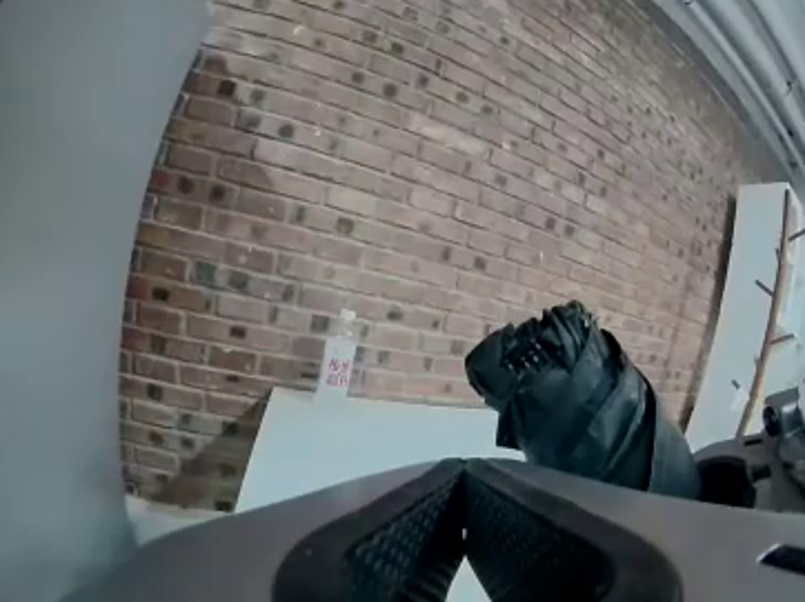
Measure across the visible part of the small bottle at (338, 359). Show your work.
True span ≈ 18.7 cm
Opposite edges: (331, 396), (348, 309)
Apparent span = √((348 − 331)² + (396 − 309)²) = 89 px
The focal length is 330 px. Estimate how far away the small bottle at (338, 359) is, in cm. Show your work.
Depth = focal length × true span ÷ apparent span = 330 × 18.7 ÷ 89 = 69.3 cm
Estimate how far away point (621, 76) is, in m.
1.012
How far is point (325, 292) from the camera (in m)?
0.738
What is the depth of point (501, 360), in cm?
17.3
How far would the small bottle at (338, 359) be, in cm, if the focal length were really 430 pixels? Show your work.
Depth = focal length × true span ÷ apparent span = 430 × 18.7 ÷ 89 = 90.3 cm
